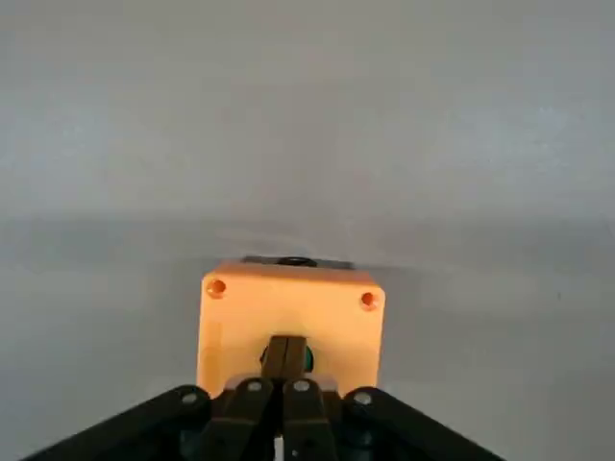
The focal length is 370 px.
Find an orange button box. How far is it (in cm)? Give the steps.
Pixel: (292, 322)
Endpoints: (198, 324), (382, 330)
Span in the image = √((382 - 198)² + (330 - 324)²) = 184 px
Actual span ≈ 8.1 cm
Depth = focal length × actual span / span in the image = 370 × 8.1 / 184 = 16.3 cm
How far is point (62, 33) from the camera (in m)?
0.214
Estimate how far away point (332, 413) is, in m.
0.102
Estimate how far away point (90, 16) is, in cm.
21.3
